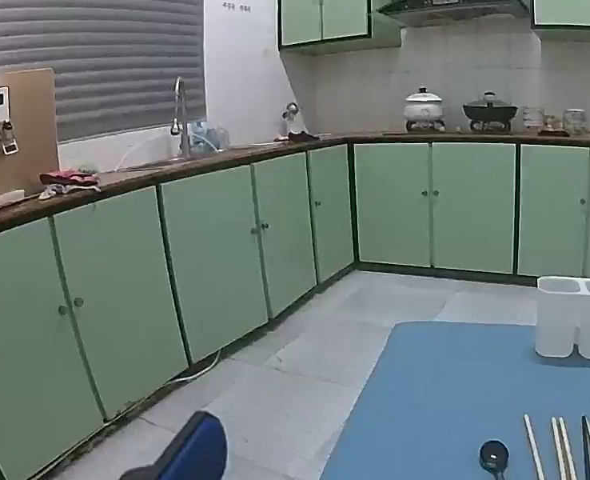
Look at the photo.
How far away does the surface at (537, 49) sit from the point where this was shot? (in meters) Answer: approximately 2.526 meters
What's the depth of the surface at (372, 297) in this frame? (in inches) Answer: approximately 98.3 inches
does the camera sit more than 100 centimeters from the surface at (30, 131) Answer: yes
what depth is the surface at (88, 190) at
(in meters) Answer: approximately 1.450 meters
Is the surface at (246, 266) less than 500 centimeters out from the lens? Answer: yes
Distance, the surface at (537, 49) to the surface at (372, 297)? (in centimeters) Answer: approximately 177.1 centimeters
